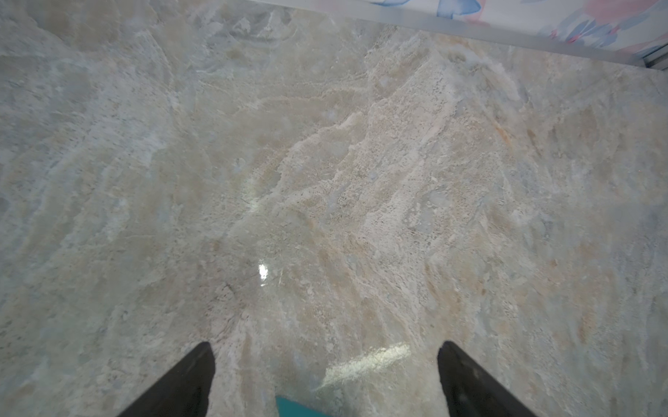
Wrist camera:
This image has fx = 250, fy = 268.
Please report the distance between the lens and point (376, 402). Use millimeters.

153

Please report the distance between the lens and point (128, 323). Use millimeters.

121

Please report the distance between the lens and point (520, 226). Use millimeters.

230

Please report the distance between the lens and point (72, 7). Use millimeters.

143

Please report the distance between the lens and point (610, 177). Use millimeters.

296

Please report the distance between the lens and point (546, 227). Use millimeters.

241

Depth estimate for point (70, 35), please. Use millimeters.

140

